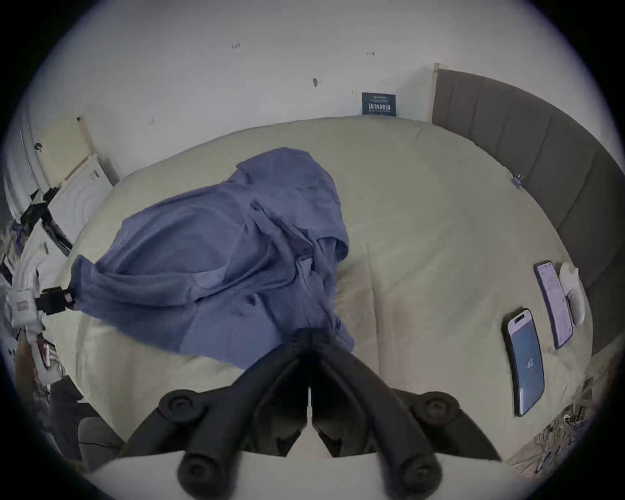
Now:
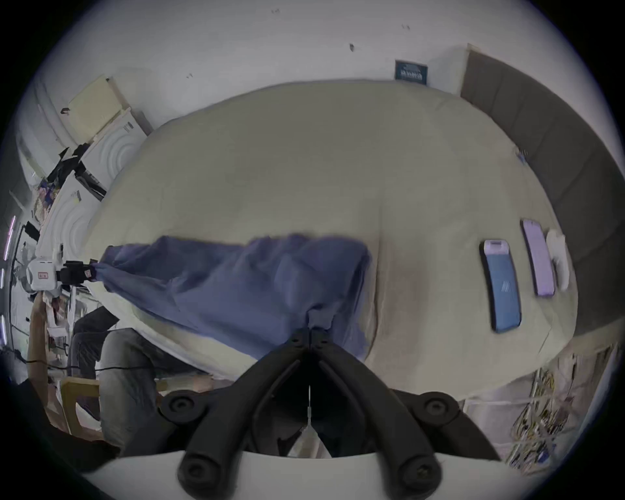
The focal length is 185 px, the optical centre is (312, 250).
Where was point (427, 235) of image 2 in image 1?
[441, 347]
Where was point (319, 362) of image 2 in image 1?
on the gripper
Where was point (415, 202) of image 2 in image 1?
[420, 297]
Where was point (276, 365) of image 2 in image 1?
on the gripper
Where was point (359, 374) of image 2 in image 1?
on the gripper
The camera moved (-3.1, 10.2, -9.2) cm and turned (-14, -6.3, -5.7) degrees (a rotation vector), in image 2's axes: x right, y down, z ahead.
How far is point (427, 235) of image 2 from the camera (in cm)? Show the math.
Same point in image 1: (441, 347)
Lens distortion: too large to triangulate
Estimated depth ≈ 24.6 cm
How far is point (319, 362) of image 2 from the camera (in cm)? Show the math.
Same point in image 1: it moves with the camera, so can't triangulate
Estimated depth ≈ 7.6 cm
